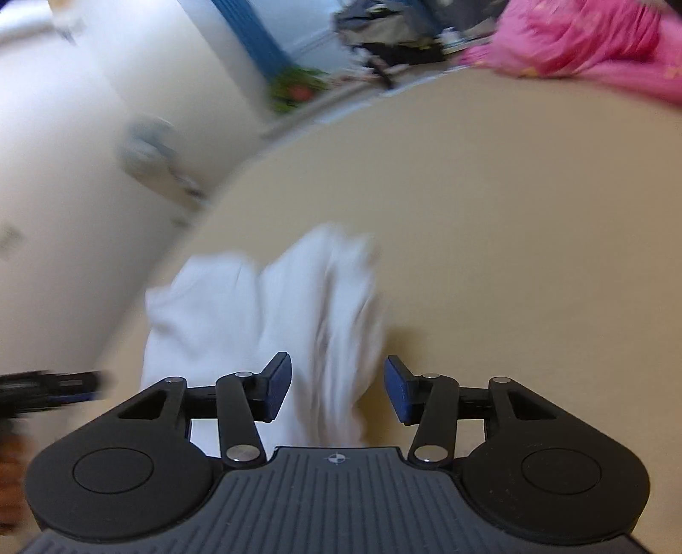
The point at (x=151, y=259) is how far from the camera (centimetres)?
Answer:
around 175.7 centimetres
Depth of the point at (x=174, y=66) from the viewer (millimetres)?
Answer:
around 1530 millimetres
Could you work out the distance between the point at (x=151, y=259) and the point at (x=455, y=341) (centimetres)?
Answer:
around 198.4 centimetres
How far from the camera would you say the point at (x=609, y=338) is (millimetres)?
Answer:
around 185 millimetres
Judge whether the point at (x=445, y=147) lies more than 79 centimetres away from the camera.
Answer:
no
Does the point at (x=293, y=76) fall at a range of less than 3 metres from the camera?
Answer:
yes
